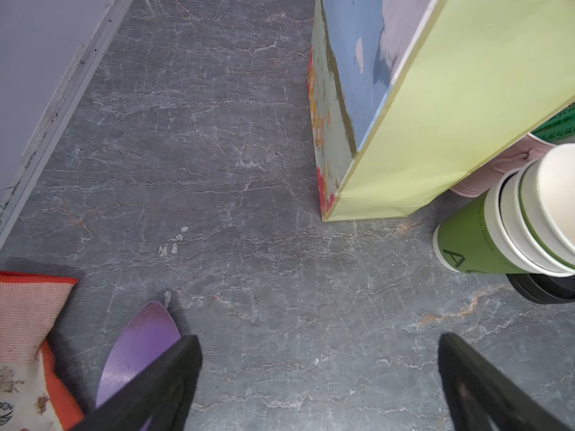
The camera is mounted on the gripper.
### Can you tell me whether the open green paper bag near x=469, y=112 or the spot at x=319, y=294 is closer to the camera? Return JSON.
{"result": "open green paper bag near x=469, y=112"}

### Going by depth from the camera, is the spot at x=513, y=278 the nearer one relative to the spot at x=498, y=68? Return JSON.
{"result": false}

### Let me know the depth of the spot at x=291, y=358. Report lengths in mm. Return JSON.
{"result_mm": 245}

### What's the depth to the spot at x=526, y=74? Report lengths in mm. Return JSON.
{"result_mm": 101}

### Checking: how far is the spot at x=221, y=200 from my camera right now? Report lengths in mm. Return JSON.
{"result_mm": 292}

